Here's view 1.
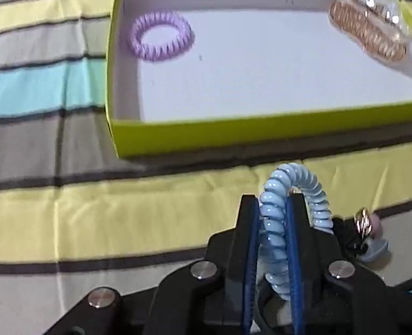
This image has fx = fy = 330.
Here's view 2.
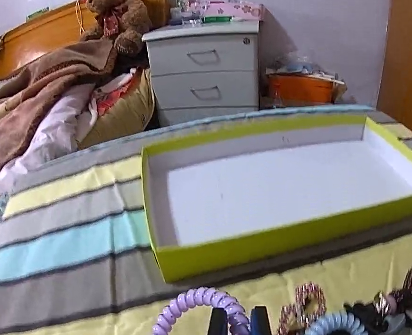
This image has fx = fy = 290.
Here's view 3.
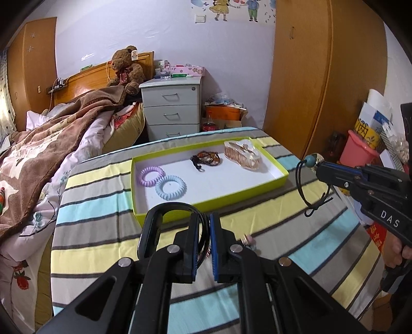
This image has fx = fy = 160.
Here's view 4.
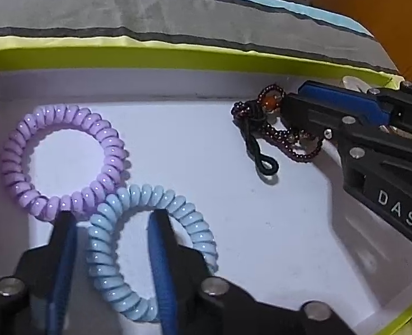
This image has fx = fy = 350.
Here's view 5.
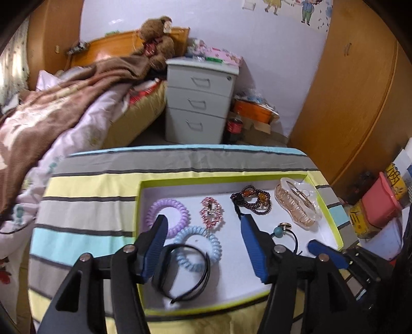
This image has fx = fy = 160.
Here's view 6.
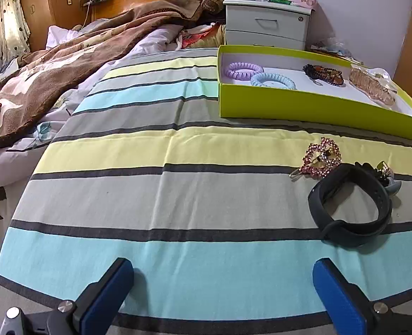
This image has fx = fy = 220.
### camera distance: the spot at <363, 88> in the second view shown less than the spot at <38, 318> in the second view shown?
No.

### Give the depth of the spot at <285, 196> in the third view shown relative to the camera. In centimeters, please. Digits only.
27.4

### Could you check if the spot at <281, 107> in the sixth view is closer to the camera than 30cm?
Yes.

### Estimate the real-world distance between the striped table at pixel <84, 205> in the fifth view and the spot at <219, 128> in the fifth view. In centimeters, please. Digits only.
90.3

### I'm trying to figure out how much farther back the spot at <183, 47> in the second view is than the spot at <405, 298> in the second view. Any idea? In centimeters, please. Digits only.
83.3

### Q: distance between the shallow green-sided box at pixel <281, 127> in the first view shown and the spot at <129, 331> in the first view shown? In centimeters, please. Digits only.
15.6

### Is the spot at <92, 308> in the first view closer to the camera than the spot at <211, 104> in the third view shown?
Yes.

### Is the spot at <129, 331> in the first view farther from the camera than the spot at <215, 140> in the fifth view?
No.

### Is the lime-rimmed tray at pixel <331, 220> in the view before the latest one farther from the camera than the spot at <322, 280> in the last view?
Yes.

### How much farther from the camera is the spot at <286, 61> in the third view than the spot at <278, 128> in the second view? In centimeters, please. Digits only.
44.8

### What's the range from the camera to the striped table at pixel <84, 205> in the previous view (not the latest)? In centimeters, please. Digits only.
17.8

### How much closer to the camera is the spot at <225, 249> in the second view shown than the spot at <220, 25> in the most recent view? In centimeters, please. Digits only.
77.5

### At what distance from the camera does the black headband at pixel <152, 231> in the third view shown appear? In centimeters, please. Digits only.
11.4

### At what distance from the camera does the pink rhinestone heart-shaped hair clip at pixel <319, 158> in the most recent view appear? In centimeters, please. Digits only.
14.7

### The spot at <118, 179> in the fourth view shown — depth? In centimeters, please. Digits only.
13.8

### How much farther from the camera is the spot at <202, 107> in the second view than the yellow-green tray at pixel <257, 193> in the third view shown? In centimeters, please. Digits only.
83.3

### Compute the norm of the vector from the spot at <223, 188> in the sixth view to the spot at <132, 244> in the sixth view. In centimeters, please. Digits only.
6.8

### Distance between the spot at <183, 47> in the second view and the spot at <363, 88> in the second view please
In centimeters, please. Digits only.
96.2

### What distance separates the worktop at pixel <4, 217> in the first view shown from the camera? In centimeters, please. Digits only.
17.6

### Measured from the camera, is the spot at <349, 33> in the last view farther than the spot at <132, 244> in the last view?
Yes.

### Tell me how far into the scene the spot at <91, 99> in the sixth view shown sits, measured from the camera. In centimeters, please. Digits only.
26.3

